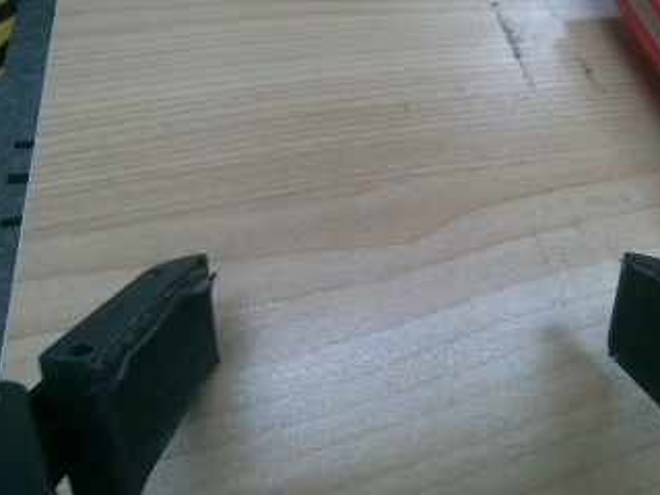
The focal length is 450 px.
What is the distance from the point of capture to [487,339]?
0.10 meters

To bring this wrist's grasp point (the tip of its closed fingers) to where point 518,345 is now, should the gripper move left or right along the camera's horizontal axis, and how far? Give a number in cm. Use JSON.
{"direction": "right", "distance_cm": 2.5}

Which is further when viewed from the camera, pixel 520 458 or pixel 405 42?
pixel 405 42

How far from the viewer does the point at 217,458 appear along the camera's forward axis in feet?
0.30

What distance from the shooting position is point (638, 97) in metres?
0.13

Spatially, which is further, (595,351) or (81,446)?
(595,351)

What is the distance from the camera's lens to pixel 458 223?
11.5cm

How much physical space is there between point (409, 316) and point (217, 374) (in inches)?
1.77

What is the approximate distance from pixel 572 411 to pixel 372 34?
0.418 ft

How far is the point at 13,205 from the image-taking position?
846 millimetres

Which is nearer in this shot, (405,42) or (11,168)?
(405,42)

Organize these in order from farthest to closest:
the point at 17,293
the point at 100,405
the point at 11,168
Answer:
the point at 11,168 > the point at 17,293 > the point at 100,405

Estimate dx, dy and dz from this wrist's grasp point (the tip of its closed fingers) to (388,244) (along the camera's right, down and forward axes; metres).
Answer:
(-0.003, -0.008, 0.001)

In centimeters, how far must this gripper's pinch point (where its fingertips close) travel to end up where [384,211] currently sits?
1.8

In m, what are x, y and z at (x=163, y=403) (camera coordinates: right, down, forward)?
(-0.026, 0.024, 0.072)

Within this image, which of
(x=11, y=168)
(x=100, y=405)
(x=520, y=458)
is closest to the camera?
(x=100, y=405)

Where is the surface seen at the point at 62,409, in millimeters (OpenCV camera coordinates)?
(-34, 21, 60)

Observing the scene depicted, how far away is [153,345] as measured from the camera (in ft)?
0.23

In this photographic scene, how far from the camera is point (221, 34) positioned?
151mm

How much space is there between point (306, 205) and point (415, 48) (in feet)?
0.23

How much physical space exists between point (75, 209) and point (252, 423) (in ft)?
0.24

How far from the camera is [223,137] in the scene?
0.13 m

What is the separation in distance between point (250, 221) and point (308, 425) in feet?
0.17

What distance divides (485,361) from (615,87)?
10.3 cm

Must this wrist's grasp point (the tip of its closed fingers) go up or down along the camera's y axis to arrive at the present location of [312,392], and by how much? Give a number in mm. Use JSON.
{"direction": "down", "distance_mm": 24}

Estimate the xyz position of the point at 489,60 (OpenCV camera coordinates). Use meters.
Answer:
(0.052, -0.061, 0.143)

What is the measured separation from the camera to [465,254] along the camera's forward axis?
111 millimetres
